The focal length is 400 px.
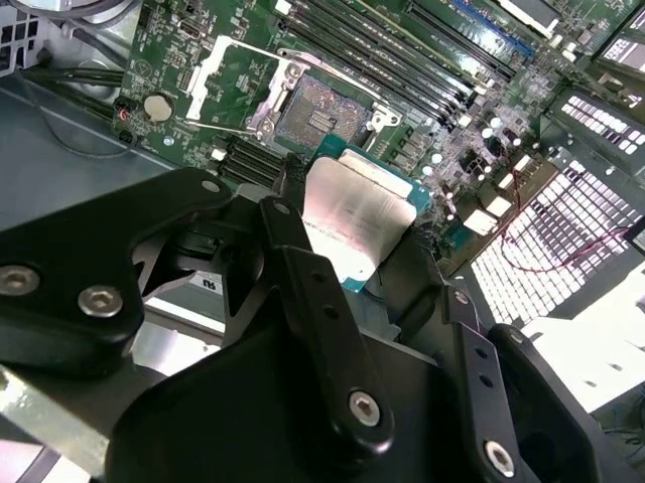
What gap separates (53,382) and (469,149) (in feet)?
1.040

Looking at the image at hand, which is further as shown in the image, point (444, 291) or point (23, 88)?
point (23, 88)

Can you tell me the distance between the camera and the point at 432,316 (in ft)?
0.379

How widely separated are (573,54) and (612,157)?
6.9 centimetres

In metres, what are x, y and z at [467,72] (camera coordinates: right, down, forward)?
(0.103, -0.118, 0.280)

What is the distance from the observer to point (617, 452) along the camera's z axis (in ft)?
0.273

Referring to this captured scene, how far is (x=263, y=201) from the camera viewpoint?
110 millimetres

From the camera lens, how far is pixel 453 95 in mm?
288

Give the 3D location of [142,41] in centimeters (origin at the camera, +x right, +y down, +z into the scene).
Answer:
(-12.5, -13.8, 27.7)

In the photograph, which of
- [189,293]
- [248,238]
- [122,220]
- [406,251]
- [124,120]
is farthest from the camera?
[124,120]

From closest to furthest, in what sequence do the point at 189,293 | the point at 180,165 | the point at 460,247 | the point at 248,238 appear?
1. the point at 248,238
2. the point at 189,293
3. the point at 180,165
4. the point at 460,247

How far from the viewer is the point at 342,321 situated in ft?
0.252

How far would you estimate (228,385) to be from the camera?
0.206 ft

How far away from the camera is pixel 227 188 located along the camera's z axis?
0.351 feet

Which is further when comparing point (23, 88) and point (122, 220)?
point (23, 88)

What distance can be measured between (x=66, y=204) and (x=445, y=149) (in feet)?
0.886

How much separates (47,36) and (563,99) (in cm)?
38.1

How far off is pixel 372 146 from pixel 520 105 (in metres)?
0.114

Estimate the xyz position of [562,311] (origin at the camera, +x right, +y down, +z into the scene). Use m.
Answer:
(0.140, 0.042, 0.229)

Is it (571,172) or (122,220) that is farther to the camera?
(571,172)

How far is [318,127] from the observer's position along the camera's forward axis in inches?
12.03

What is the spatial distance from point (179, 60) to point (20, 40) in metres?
0.103

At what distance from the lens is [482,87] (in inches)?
11.26
